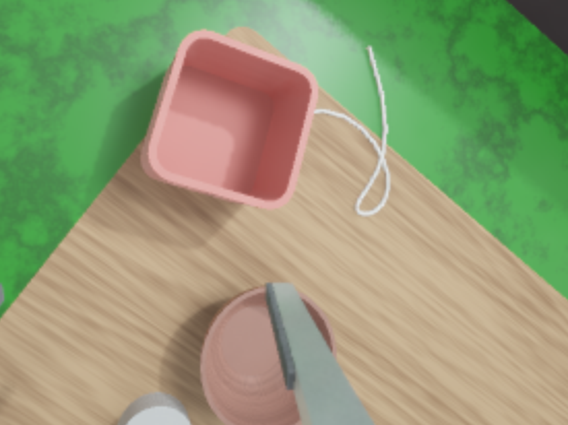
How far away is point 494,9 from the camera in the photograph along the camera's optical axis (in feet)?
1.263

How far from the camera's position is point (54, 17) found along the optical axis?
0.739ft

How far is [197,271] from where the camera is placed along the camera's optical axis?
0.285 m

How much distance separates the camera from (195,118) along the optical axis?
0.888 feet

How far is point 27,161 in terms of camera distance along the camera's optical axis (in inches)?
9.00

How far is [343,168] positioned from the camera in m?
0.329

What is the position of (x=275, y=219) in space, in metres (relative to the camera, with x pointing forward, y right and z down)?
(0.308, -0.011, 0.002)

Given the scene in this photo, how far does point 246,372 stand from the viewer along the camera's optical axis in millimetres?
303

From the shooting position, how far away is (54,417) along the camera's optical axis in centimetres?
25.3
